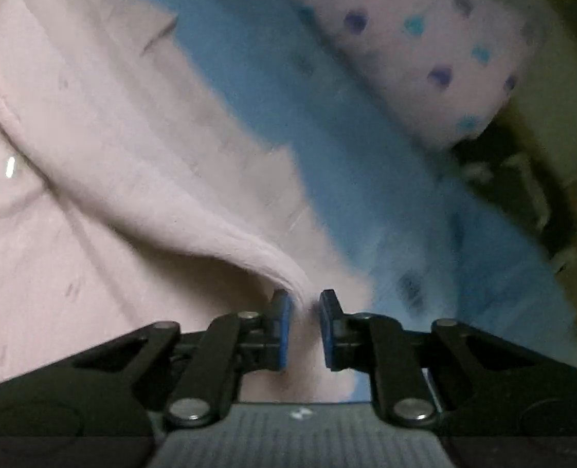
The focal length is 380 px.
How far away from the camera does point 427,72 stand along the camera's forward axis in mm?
606

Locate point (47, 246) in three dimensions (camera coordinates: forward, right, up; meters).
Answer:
(0.162, -0.118, -0.008)

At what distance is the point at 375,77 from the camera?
0.659m

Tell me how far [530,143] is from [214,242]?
1.349 metres

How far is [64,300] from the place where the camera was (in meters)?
0.157

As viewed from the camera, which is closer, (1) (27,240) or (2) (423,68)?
(1) (27,240)

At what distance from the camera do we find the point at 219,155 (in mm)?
288

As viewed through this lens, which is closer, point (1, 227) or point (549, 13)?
point (1, 227)

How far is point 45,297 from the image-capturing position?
150 millimetres

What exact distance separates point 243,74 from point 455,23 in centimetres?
44.6

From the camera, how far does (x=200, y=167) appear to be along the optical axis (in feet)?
0.870

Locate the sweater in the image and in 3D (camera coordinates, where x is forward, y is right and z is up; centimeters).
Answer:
(39, 136), at (16.5, -13.1, 4.8)

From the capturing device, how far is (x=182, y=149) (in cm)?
26.2

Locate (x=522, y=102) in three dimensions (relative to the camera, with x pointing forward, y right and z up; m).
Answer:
(1.082, 0.804, 0.442)

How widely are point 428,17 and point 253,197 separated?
0.527 meters

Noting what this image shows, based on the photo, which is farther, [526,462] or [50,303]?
[50,303]

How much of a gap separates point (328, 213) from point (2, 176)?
11.18 inches

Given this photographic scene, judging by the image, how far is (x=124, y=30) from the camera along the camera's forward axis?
0.874 feet
